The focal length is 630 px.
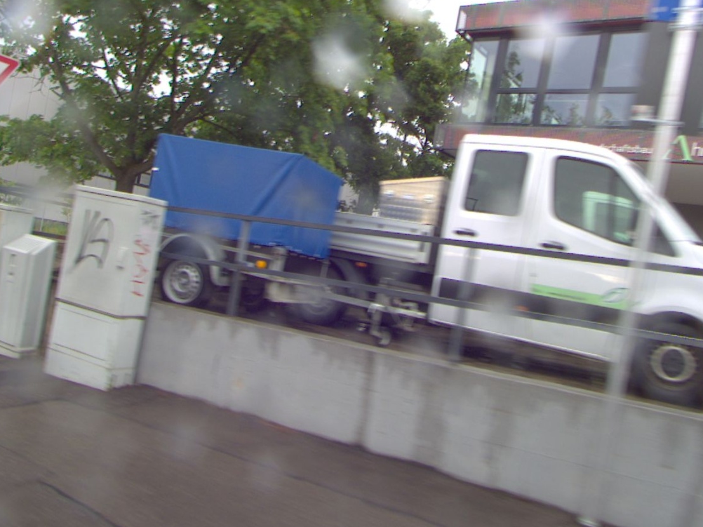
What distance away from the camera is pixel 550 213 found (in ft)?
20.0

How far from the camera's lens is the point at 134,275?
5.12 m

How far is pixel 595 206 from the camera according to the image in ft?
18.9

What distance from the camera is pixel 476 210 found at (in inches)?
251

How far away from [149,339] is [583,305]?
12.8 ft

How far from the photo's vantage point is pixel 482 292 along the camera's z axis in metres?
6.33

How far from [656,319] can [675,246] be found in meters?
0.74

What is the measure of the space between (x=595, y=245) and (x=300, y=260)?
2.77 metres

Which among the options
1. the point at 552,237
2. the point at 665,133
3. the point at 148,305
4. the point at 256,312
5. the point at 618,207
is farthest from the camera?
the point at 256,312

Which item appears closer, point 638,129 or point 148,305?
point 638,129

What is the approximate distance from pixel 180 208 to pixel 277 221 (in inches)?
42.9

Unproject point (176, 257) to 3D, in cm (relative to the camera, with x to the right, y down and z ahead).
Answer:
(-164, -6, 586)

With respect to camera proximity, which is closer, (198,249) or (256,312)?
(198,249)

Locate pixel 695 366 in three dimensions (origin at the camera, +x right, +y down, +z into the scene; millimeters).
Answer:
(2957, 856, 5441)

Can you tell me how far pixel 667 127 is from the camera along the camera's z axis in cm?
364

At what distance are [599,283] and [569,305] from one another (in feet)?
1.07

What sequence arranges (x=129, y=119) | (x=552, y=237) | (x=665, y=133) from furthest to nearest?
(x=129, y=119) → (x=552, y=237) → (x=665, y=133)

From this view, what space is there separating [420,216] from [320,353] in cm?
260

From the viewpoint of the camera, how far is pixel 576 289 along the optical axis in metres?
5.89

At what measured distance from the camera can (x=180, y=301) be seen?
229 inches

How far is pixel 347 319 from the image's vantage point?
8.54 metres

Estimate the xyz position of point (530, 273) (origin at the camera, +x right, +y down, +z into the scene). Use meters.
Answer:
(1.73, 0.09, 6.11)

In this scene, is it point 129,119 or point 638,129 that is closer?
point 638,129
